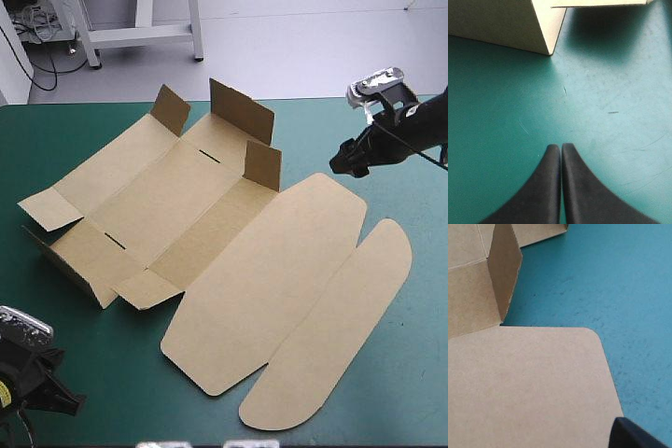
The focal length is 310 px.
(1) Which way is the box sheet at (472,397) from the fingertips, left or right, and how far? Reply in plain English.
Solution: Laterally, the box sheet at (472,397) lies away from the gripper tips by 2.0 inches to the left.
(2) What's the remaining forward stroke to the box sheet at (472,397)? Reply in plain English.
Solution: The along-axis distance from the fingertips to the box sheet at (472,397) works out to 8.0 inches.
